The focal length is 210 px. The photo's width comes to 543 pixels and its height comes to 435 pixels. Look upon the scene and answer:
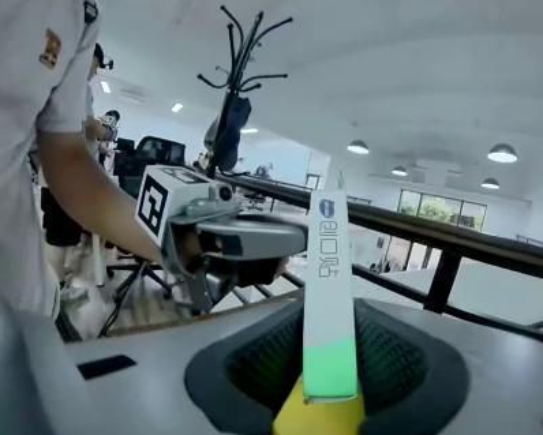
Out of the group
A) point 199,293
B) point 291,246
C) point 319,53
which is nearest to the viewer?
point 291,246

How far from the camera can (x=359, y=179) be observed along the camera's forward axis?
6.650 metres

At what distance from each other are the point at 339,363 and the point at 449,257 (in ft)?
1.889

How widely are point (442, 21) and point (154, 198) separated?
3693mm

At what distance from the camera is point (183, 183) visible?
0.645 feet

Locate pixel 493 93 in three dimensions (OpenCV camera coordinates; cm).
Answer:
(379.7, -220.6, 189.4)

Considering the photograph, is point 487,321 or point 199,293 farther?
point 487,321

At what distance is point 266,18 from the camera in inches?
102.53

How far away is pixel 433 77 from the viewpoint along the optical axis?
2.406 metres

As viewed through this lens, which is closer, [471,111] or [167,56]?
[471,111]

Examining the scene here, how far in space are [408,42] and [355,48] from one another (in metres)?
0.921

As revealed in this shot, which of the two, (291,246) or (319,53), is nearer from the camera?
(291,246)

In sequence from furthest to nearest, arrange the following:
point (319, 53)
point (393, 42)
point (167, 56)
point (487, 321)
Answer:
point (167, 56) > point (319, 53) > point (393, 42) > point (487, 321)

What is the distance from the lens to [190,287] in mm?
209

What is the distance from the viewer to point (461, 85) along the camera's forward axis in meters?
2.196

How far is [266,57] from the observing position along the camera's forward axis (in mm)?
3591

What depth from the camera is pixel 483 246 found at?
344 mm

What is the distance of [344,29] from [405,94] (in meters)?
1.902

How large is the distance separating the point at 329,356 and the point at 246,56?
1.030 m

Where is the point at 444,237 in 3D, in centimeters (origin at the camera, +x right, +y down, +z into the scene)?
(44.6, 6.5, 42.1)

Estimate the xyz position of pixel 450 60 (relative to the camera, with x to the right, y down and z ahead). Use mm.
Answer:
(2709, -2527, 1907)

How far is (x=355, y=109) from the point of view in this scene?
432.4 centimetres

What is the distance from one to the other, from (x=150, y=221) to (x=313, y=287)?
0.578ft
